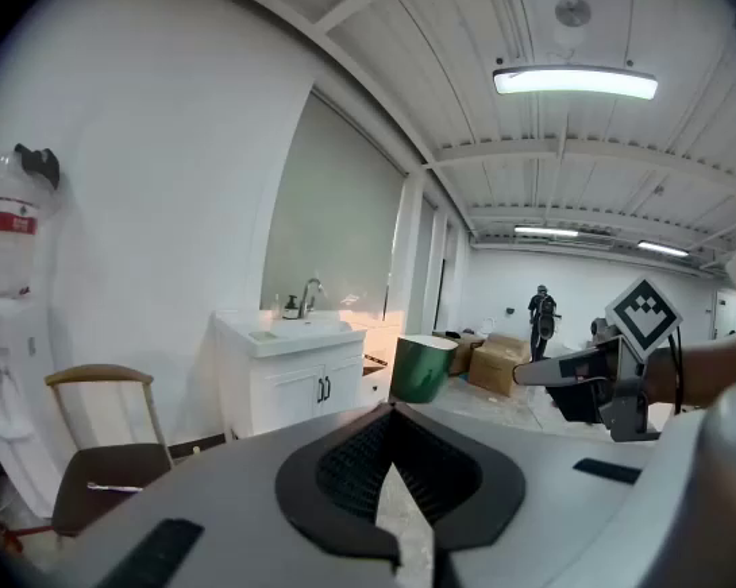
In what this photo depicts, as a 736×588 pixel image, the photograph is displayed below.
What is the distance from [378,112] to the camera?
1641 millimetres

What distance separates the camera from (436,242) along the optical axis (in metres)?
3.20

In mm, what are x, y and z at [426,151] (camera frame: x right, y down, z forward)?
(671, -1752, 2134)

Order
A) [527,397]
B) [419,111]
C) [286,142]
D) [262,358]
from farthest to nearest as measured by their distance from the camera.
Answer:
1. [527,397]
2. [419,111]
3. [286,142]
4. [262,358]

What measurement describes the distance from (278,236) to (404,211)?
5.562 feet

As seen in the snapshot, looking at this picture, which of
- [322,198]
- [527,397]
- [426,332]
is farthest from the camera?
[426,332]

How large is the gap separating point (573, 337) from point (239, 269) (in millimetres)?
5701

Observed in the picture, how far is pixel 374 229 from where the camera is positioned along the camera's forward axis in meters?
2.12

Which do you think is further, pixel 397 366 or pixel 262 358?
pixel 397 366

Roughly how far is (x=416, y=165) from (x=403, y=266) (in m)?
1.35

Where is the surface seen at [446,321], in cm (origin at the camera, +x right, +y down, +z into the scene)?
(148.7, 53.0, 367.1)

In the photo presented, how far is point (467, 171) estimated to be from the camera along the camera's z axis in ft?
8.53

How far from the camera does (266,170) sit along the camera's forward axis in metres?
1.03

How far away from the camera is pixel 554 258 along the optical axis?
3.50 metres

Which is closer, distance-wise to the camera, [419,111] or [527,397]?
[419,111]

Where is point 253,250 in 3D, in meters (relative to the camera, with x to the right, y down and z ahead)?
(-0.632, -0.241, 1.050)

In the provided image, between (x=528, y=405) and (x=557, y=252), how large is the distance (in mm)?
3808

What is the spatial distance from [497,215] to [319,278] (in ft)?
12.08

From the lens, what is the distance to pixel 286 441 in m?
0.07

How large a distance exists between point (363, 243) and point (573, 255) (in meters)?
4.83

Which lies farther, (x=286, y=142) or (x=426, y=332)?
(x=426, y=332)

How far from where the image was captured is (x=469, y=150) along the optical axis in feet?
6.65

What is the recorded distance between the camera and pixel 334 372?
952mm
